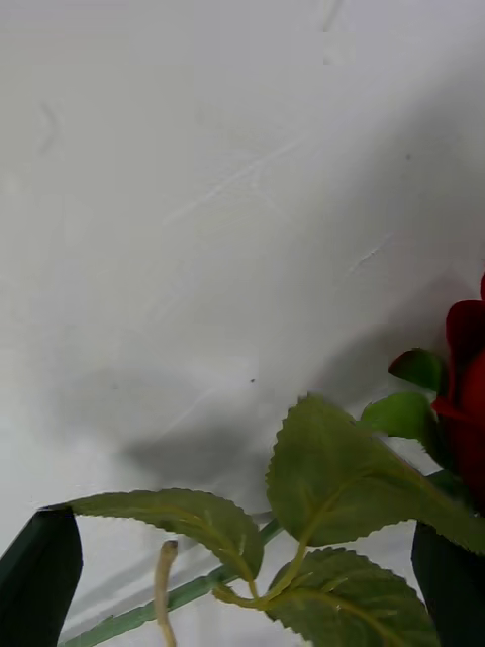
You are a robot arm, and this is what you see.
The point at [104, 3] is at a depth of 3.0 in.
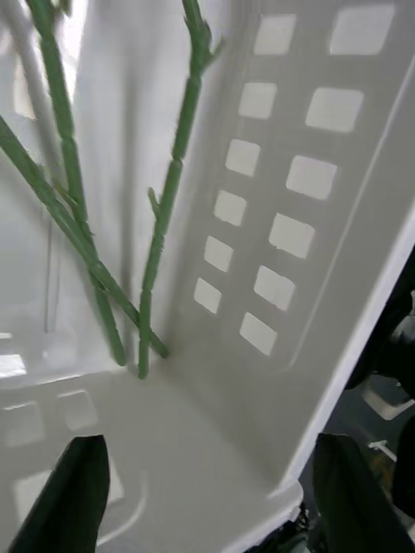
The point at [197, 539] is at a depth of 5.4 in.
